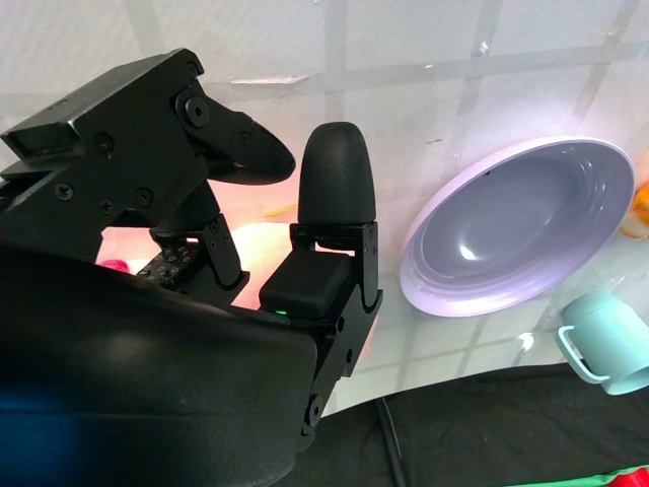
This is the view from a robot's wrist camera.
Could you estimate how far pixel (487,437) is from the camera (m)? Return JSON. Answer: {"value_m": 0.809}
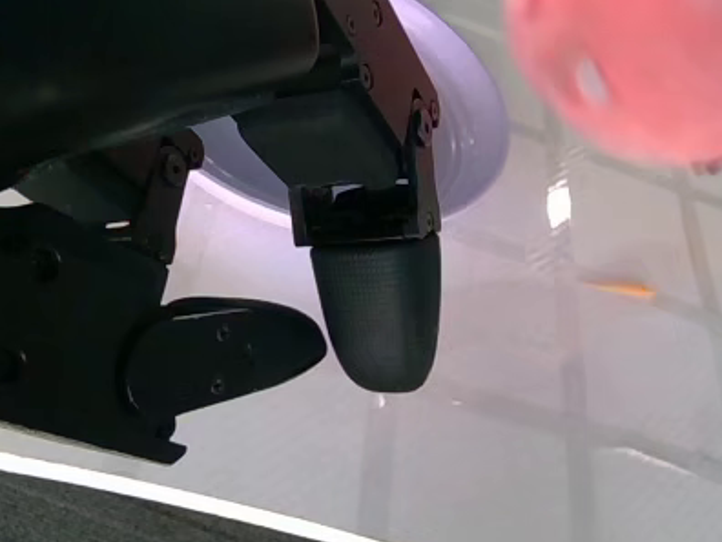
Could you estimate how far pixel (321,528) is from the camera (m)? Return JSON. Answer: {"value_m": 0.242}
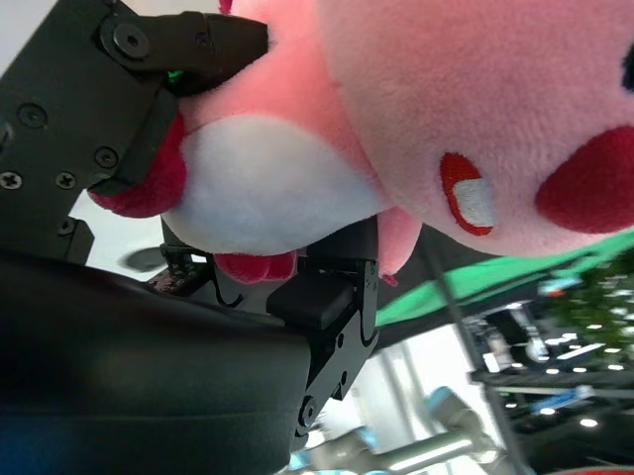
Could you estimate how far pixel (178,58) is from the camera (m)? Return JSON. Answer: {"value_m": 0.075}
